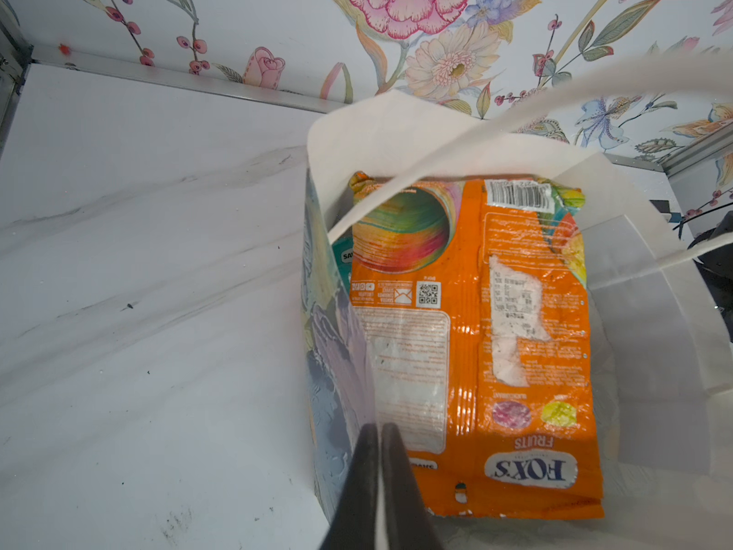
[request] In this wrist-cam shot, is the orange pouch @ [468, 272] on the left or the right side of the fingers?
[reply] right
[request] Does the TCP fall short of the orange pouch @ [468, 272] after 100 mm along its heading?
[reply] no
